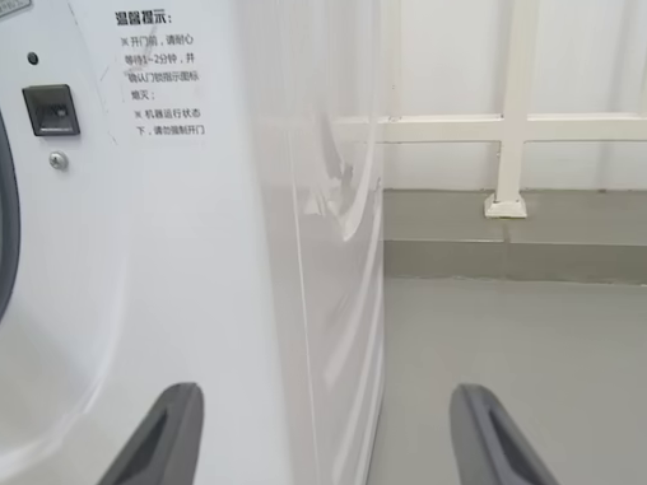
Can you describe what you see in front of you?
I see the front corner and side of a white front-loading washing machine, with Chinese text printed on its front and its door open or out of view to the left. To the right is a grey floor with a raised ledge and a white railing against a pale wall. Two dark gripper fingers reach in from the bottom of the view.
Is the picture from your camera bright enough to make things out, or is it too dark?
It is bright enough, with soft, even light across the scene.
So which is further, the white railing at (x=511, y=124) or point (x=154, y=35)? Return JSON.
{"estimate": "white railing at (x=511, y=124)"}
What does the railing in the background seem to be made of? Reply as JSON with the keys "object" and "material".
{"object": "railing", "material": "painted metal"}
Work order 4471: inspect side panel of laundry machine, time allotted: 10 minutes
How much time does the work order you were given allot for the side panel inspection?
The work order allots 10 minutes for the inspection.
